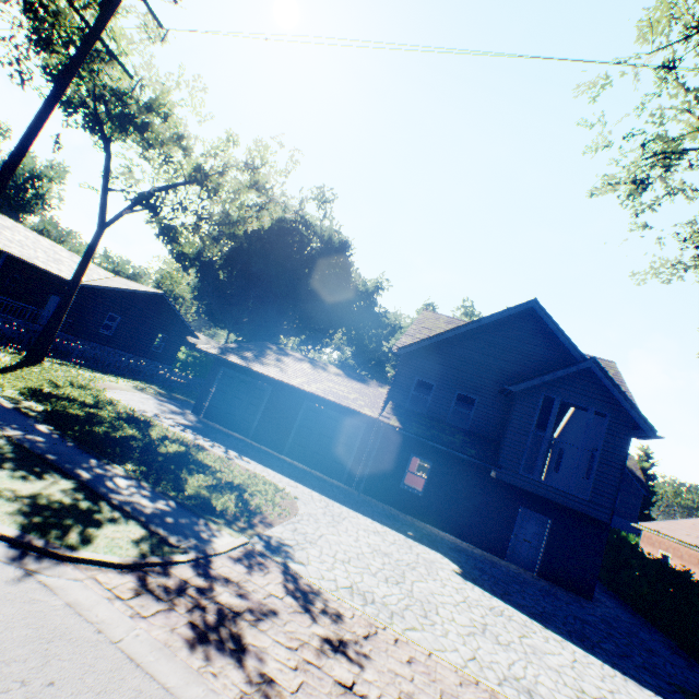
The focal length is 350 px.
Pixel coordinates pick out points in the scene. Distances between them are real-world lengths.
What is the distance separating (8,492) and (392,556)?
8634 millimetres

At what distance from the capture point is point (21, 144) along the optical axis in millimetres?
7512

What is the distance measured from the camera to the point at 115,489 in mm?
7047

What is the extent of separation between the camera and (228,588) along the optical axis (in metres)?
5.45

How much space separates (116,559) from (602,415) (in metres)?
17.2

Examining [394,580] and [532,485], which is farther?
[532,485]

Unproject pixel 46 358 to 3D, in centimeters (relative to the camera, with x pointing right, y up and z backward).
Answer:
(-1583, -48, -1825)

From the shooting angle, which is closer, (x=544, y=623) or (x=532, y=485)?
(x=544, y=623)

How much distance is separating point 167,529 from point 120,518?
801mm

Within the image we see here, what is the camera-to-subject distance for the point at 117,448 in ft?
31.3

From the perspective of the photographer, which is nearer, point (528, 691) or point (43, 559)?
point (43, 559)

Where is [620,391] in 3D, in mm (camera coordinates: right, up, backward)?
(10447, -1619, -13453)

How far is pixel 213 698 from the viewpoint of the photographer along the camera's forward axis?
362 centimetres

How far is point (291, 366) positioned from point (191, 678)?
56.1 ft

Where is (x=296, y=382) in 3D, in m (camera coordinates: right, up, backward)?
(-2.68, -1.68, -17.67)

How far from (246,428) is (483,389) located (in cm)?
1222

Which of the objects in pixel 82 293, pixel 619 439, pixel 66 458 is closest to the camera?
pixel 66 458

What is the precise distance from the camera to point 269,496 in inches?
416

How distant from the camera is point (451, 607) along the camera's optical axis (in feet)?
26.3

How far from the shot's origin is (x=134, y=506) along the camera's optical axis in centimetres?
671

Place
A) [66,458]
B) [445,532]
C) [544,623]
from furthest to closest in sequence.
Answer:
[445,532]
[544,623]
[66,458]

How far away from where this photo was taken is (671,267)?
13.3 metres

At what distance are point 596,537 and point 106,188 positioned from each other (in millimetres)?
27562
